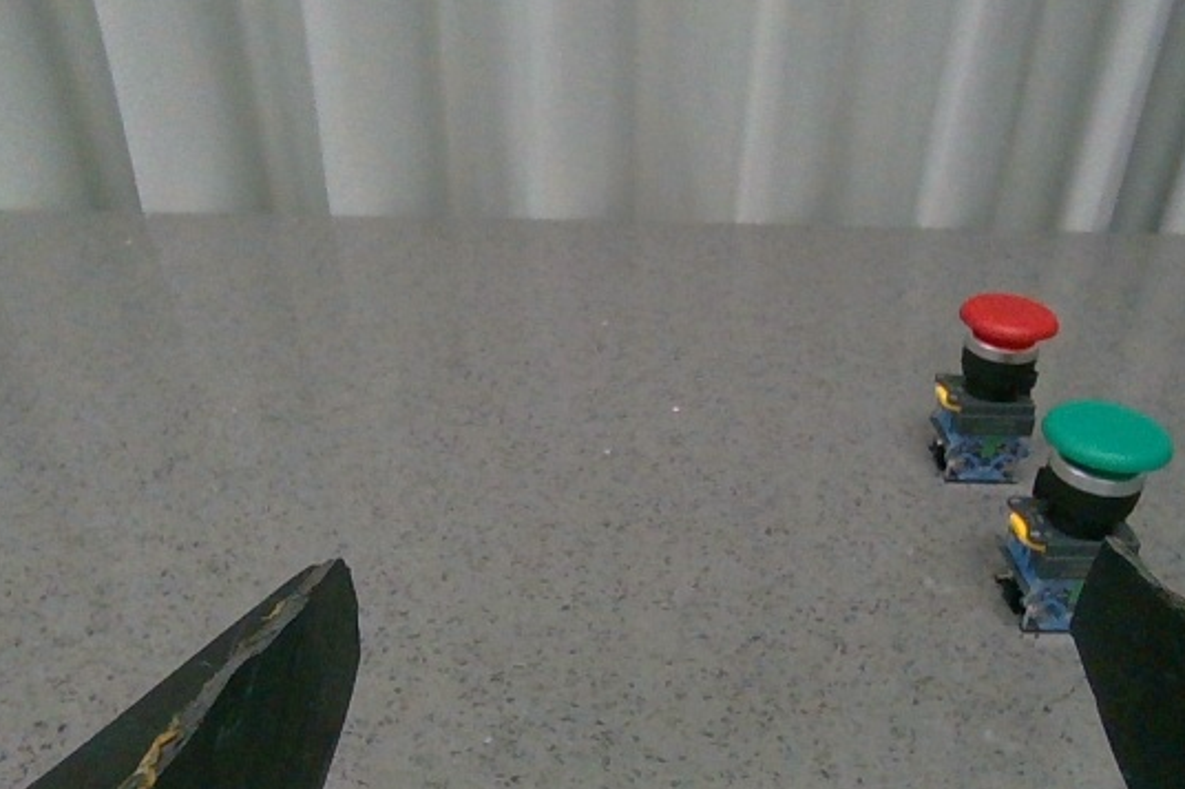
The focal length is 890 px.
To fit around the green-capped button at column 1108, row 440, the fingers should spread 4 cm.
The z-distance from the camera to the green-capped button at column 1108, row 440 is 28 cm.
